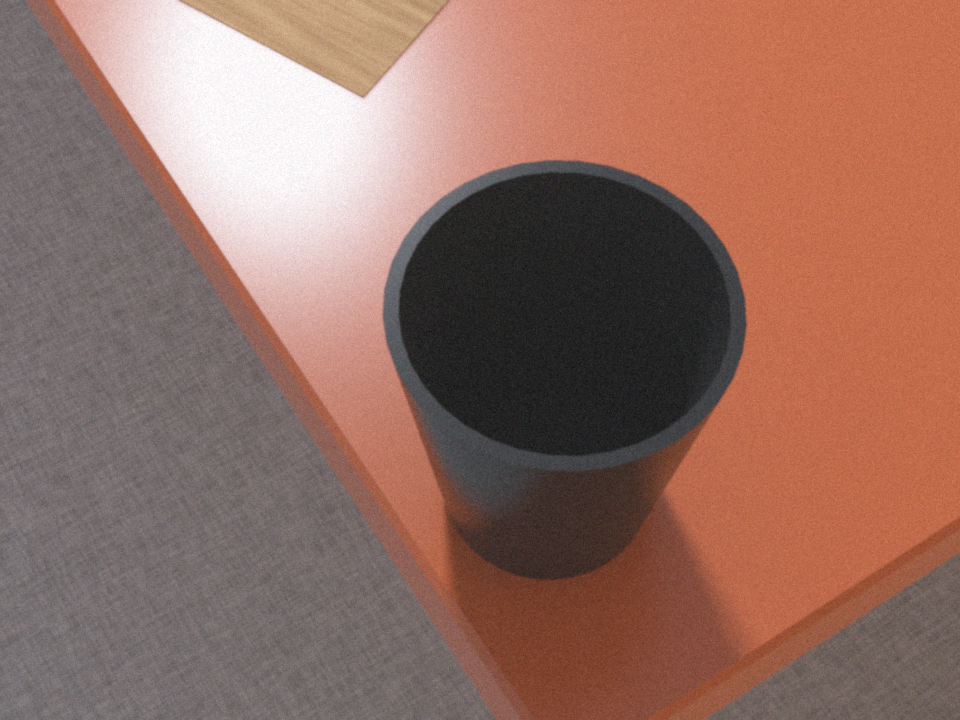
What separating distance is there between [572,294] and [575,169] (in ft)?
0.12

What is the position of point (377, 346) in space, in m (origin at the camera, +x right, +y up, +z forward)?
(-0.025, 0.003, 0.386)

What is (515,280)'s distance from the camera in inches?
13.38

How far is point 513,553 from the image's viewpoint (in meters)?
0.34

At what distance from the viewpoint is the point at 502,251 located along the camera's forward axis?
0.33m

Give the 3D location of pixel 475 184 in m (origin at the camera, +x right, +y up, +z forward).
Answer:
(-0.001, 0.035, 0.314)

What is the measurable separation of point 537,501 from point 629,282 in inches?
2.30

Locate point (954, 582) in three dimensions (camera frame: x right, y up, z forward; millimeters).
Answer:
(320, -150, 1069)

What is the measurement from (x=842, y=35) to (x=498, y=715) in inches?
8.21

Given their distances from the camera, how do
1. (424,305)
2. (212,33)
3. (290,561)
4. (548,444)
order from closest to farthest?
(424,305)
(548,444)
(212,33)
(290,561)

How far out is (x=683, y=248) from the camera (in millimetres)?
315

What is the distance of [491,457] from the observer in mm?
285

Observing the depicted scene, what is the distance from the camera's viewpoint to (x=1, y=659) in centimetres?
103.7

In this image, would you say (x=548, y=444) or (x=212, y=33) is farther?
(x=212, y=33)

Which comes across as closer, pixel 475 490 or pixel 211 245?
pixel 475 490

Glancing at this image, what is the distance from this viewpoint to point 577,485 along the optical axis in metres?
0.29

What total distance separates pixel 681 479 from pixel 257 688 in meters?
0.71

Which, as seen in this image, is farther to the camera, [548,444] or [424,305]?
[548,444]

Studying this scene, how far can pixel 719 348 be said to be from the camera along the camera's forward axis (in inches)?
11.97

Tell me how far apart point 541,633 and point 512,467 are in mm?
76

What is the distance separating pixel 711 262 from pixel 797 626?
0.307 ft

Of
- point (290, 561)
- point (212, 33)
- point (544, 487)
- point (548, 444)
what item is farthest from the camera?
point (290, 561)

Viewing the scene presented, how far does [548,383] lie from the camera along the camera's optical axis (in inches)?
14.62
